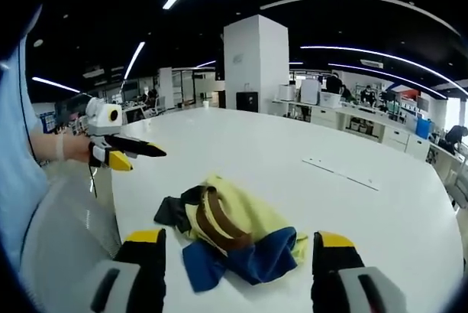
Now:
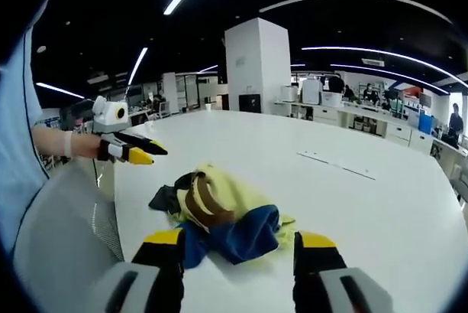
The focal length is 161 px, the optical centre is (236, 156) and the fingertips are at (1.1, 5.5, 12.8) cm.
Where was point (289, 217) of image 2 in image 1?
[303, 234]
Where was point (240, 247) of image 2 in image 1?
[260, 270]
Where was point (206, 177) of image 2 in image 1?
[217, 192]
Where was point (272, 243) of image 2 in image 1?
[292, 265]
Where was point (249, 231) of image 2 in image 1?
[268, 254]
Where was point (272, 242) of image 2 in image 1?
[292, 263]
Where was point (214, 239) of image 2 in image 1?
[232, 262]
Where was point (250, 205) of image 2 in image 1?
[268, 227]
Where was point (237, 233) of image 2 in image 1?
[256, 256]
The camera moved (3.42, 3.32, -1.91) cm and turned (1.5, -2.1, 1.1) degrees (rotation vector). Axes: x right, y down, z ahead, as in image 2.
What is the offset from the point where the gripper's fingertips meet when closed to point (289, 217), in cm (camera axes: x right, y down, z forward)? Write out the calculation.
Match in image 1: (303, 234)
Lens distortion: too large to triangulate
Depth by eye ≈ 25.1 cm
Right of the camera ≈ 9.0 cm
Down from the camera ≈ 10.5 cm
From the fingertips = (right, down, depth) - fingertips = (9.0, 10.5, 25.1) - (1.1, 5.5, 12.8) = (7.9, 5.0, 12.3) cm
Is that point where the fingertips would close? no
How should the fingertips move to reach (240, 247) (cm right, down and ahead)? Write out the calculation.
Match in image 1: (260, 270)
Lens distortion: too large to triangulate
Depth by eye ≈ 18.4 cm
Right of the camera ≈ 0.5 cm
Down from the camera ≈ 11.7 cm
From the fingertips = (right, down, depth) - fingertips = (0.5, 11.7, 18.4) - (1.1, 5.5, 12.8) = (-0.6, 6.2, 5.6) cm
Is that point where the fingertips would close? no
